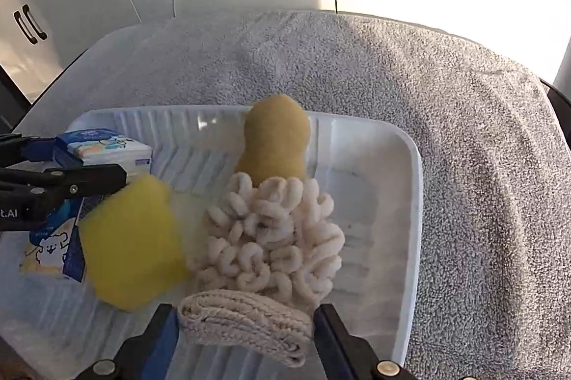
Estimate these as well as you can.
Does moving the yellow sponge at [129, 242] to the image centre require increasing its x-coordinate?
yes
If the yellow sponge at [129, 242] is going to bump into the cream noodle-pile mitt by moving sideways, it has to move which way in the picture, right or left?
right
